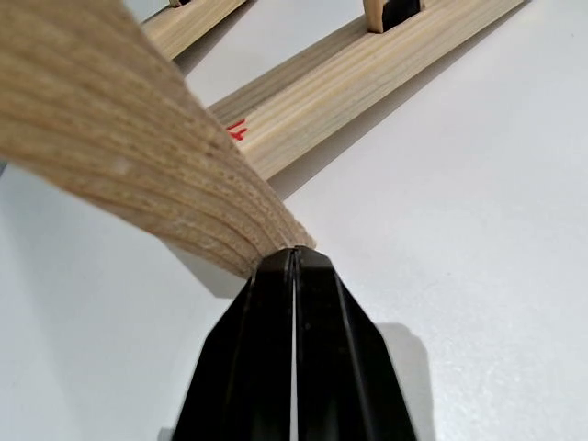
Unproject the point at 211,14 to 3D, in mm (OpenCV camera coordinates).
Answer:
(-73, -199, 248)

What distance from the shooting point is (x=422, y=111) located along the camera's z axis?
5.58 inches

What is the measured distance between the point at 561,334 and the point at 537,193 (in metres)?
0.054

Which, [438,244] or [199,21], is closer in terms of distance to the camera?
[438,244]

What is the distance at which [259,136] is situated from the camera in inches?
4.50

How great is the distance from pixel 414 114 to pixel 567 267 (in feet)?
0.305

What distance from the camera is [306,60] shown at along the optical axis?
5.37 inches

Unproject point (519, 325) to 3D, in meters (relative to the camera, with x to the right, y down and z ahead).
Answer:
(0.074, 0.029, 0.091)

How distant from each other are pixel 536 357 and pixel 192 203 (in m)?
0.112

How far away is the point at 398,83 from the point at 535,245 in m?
0.092

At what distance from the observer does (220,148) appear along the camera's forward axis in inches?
2.80

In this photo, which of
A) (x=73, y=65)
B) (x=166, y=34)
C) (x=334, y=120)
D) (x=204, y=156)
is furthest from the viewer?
(x=166, y=34)

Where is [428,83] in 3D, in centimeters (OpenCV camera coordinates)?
(7.2, -8.2, 14.9)

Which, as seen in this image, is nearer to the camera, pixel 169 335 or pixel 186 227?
pixel 186 227

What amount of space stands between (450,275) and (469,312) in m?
0.014

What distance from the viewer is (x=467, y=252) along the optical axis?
106mm

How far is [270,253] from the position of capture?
0.318 ft

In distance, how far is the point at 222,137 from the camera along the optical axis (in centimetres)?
7.1

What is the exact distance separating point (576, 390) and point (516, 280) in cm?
3.5

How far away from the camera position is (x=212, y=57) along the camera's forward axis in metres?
0.244

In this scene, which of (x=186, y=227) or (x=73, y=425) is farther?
(x=73, y=425)

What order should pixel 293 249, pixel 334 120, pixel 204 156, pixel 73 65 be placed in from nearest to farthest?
pixel 73 65, pixel 204 156, pixel 293 249, pixel 334 120

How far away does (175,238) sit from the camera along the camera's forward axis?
73 millimetres
